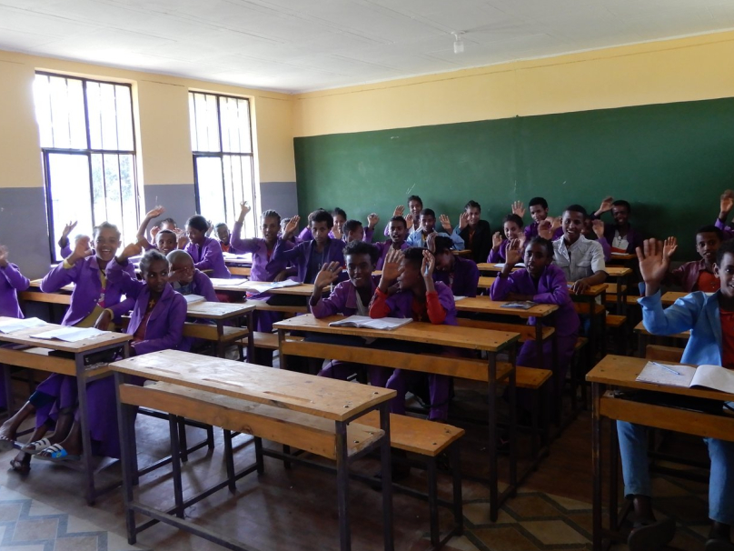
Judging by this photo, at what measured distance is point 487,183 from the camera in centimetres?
767

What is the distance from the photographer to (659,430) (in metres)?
3.34

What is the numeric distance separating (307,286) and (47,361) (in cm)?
183

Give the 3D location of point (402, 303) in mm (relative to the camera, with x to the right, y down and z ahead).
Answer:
(203, 154, 3360)

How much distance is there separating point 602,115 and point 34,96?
6.09m

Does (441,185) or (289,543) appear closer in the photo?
(289,543)

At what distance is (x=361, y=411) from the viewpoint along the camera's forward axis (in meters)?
1.95

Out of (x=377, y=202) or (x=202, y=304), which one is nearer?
(x=202, y=304)

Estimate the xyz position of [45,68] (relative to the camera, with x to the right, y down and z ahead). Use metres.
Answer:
(-3.34, -2.15, 6.29)

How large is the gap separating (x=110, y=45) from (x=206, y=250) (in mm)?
2231

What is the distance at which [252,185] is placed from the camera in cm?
890

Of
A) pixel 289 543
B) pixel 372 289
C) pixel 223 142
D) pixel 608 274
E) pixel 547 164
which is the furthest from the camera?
pixel 223 142

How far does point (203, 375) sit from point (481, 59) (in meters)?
5.92

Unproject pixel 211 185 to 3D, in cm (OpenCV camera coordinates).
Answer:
(-214, -124, 829)

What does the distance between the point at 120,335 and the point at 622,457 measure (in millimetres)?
2421

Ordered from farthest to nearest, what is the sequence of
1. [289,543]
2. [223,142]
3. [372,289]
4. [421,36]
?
[223,142], [421,36], [372,289], [289,543]

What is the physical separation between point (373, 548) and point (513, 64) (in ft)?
20.6

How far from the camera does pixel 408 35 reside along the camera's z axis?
575 cm

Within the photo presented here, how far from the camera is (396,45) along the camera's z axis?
6218mm

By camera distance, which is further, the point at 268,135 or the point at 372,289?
the point at 268,135

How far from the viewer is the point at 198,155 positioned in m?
8.09

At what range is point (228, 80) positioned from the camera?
7.92m

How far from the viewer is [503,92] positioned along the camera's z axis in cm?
736
